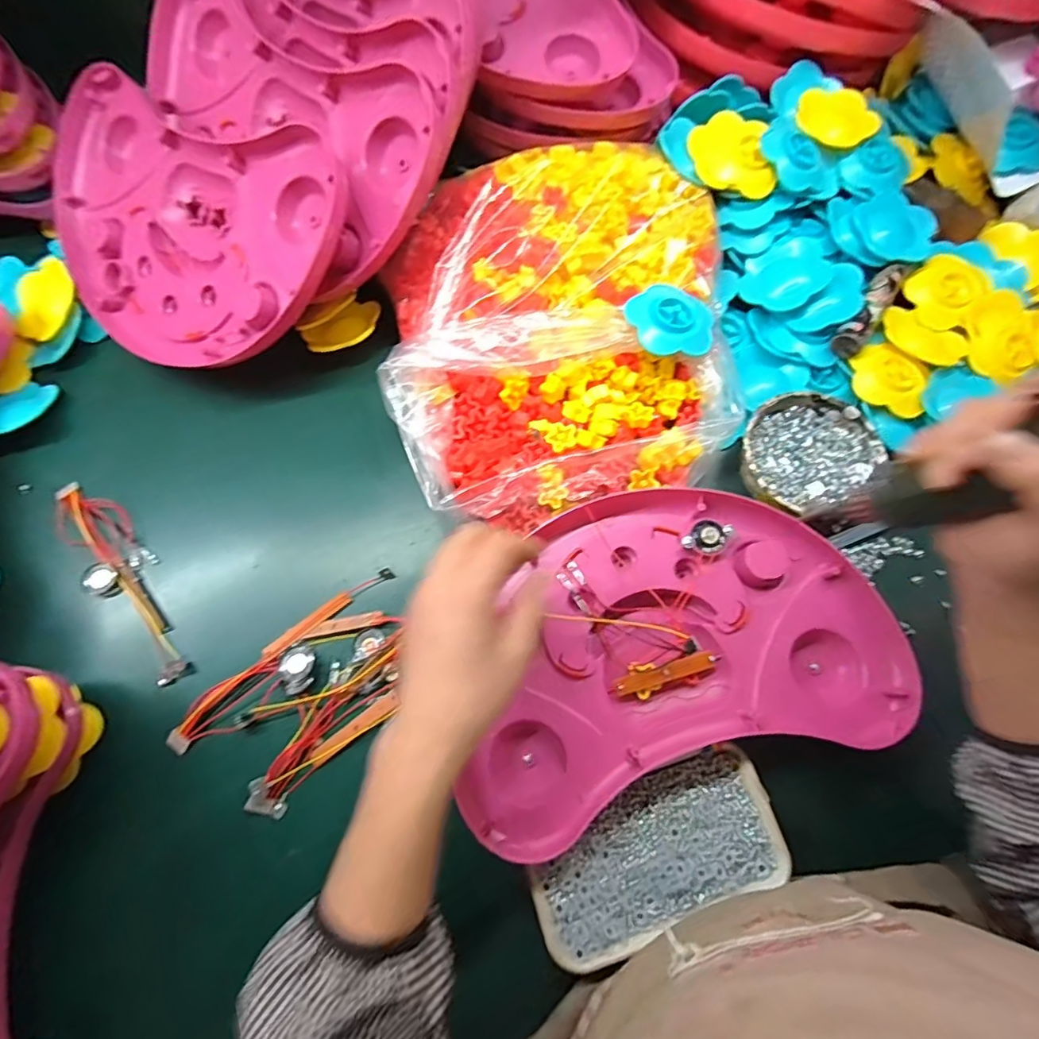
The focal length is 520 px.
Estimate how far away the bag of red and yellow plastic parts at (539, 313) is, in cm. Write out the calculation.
Edge pixels: (529, 149), (529, 529)
True span ≈ 34.7 cm
Span in the image = 529 - 149 = 380 px
Depth = focal length × true span / span in the image = 520 × 34.7 / 380 = 47.5 cm
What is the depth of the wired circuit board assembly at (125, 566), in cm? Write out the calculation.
Edge pixels: (65, 486), (186, 676)
True span ≈ 19.3 cm
Span in the image = √((186 - 65)² + (676 - 486)²) = 225 px
Depth = focal length × true span / span in the image = 520 × 19.3 / 225 = 44.6 cm
